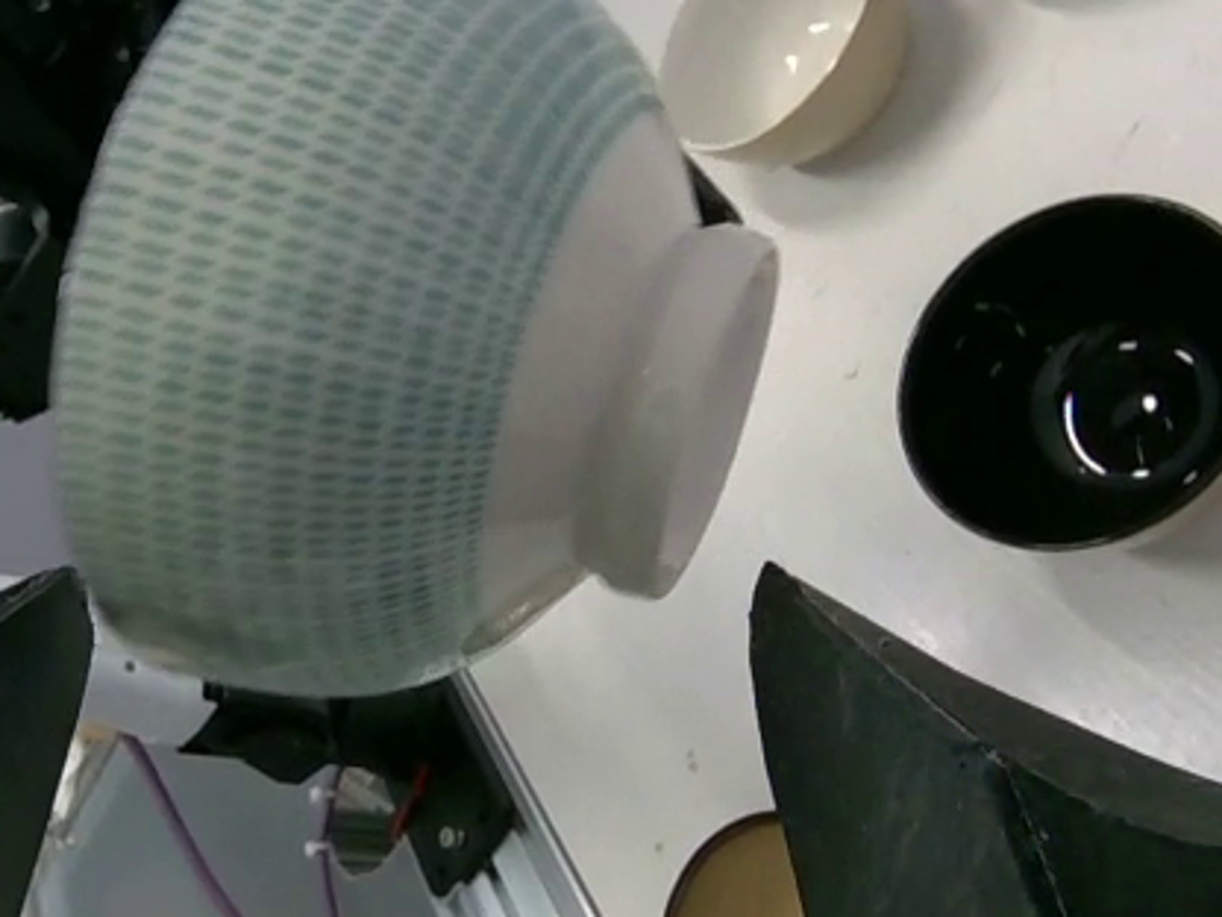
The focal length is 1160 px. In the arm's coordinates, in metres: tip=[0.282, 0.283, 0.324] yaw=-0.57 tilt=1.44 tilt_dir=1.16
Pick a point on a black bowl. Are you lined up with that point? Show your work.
Black bowl: pixel (1088, 371)
Going straight down, the gripper lands at: (413, 598)
Gap right in the image ~ -0.016 m (measured parallel to the ground, though from here the point appears right of the landing spot)
Gap up in the image ~ 0.154 m
Image right, in the arm's axes = (cos(yaw), sin(yaw)) = (cos(-0.57), sin(-0.57)) = (0.842, -0.540)
Image up, in the arm's axes = (-sin(yaw), cos(yaw)) = (0.540, 0.842)
Move = gap right * image right + gap up * image up = -0.016 * (0.842, -0.540) + 0.154 * (0.540, 0.842) = (0.070, 0.138) m
Goal = tip + move = (0.282, 0.283) + (0.070, 0.138) = (0.352, 0.421) m
Distance to move = sqrt(0.070**2 + 0.138**2) = 0.155 m
Lined up (within 0.02 m)? 0.155 >= 0.02, so no
